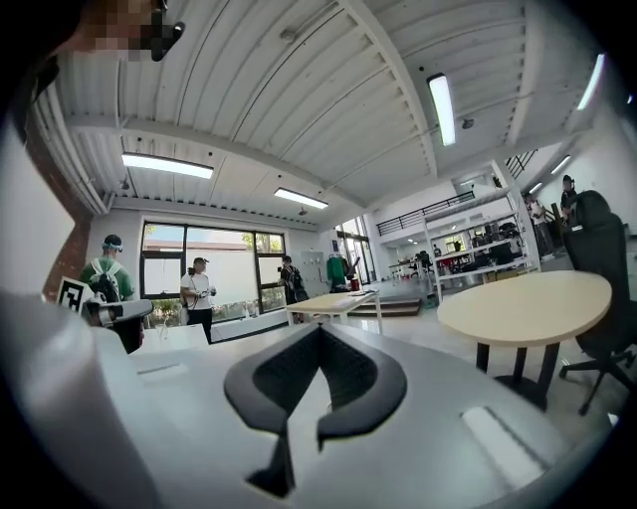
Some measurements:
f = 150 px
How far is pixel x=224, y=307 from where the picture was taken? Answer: 280.6 centimeters
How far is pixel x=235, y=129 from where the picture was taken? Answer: 130.5 centimeters
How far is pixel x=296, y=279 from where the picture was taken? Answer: 313.6 centimeters
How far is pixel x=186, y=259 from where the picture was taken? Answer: 244.5 centimeters
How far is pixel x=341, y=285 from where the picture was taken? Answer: 474.8 centimeters
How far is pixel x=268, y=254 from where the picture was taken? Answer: 386.0 centimeters
